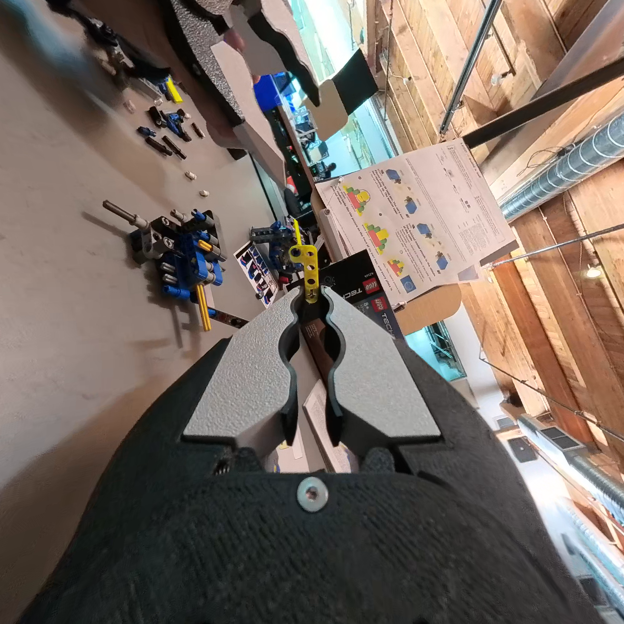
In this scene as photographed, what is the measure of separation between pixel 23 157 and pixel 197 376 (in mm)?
141

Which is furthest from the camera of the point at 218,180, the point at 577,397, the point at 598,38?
the point at 577,397

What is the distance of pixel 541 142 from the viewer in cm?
252.7

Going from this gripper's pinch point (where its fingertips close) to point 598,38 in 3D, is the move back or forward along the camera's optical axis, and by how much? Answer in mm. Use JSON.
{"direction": "forward", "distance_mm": 1213}

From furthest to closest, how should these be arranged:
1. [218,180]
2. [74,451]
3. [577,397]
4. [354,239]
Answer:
[577,397]
[354,239]
[218,180]
[74,451]

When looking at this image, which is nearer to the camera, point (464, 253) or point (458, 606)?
point (458, 606)

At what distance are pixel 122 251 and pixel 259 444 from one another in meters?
0.147

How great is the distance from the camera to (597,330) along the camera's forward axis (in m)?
3.614

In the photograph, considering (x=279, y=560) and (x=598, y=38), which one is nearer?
(x=279, y=560)

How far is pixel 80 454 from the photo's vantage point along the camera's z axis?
0.324 ft

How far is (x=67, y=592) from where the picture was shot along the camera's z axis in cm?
4.1

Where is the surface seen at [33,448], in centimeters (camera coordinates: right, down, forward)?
(-9.3, 4.6, 8.8)

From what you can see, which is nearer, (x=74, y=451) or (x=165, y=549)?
(x=165, y=549)

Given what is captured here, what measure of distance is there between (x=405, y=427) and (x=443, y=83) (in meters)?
6.749

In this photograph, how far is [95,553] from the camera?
4.5 centimetres

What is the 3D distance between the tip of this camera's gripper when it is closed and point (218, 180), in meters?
0.272

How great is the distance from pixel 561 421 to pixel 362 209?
658.3cm

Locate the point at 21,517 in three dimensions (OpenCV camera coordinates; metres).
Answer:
(-0.088, 0.063, 0.080)

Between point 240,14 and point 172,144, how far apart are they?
0.377 ft

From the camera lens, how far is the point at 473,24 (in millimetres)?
3581

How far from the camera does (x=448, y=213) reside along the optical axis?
0.571m

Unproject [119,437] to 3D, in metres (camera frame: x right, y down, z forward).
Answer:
(-0.083, 0.054, 0.113)

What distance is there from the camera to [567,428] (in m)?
4.782

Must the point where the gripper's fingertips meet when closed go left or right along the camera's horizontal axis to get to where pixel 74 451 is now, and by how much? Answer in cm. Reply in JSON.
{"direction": "left", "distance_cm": 8.8}

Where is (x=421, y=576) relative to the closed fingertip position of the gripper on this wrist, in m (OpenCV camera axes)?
(0.017, 0.055, -0.112)

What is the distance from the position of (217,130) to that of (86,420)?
0.722 ft

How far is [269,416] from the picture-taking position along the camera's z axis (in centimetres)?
6.8
